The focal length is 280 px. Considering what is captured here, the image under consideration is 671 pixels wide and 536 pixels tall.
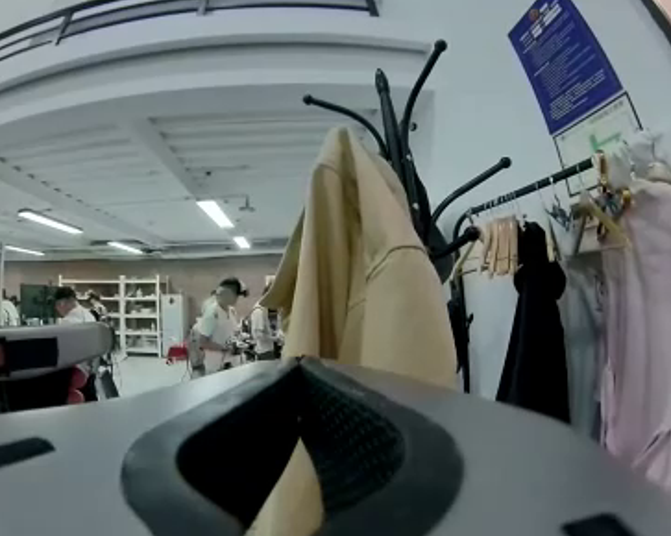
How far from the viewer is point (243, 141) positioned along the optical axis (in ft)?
7.299

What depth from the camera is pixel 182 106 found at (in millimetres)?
1251

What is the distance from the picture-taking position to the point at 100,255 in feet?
15.743

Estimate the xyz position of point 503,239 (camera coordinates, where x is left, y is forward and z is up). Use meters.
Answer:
(-0.499, 0.773, 0.071)

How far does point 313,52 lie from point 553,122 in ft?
4.057

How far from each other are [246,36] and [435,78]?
110.0 cm

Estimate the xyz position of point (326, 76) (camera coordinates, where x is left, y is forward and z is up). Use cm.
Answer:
(3.2, 127.8, 101.5)

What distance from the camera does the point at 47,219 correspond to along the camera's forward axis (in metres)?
2.577

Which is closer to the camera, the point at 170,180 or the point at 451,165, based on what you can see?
the point at 451,165

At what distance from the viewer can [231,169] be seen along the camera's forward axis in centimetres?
271.8

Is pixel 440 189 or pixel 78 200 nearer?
pixel 440 189

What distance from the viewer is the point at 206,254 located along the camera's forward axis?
5.227 meters

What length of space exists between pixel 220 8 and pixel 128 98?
3.482 feet

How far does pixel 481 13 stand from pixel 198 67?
1.435 m

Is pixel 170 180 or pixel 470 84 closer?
pixel 470 84

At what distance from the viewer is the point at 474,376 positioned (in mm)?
1260

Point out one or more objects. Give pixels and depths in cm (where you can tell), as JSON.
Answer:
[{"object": "rack", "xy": [398, 141], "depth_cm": 49.3}, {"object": "jacket", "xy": [361, 263]}]

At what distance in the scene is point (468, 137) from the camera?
1.213m
